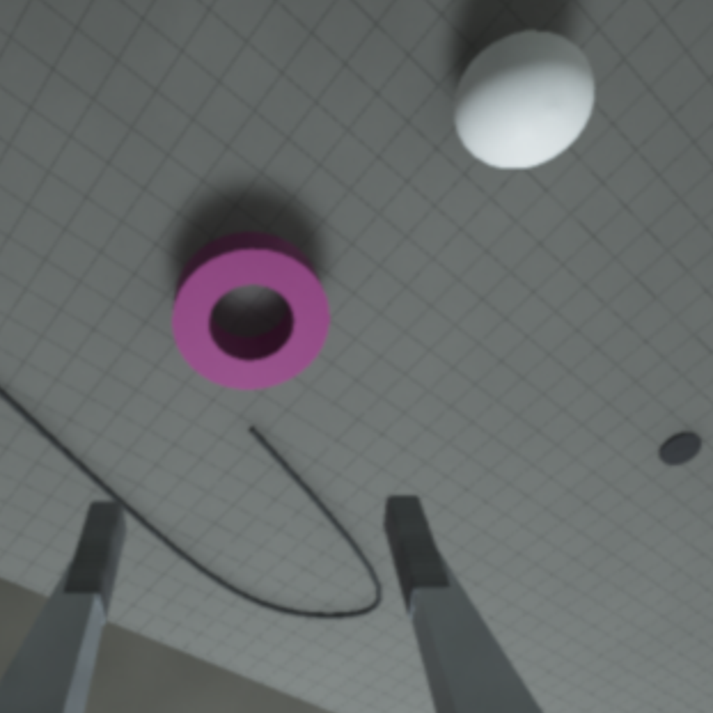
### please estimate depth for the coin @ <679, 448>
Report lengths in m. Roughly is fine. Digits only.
0.32

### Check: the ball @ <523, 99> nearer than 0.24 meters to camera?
Yes.

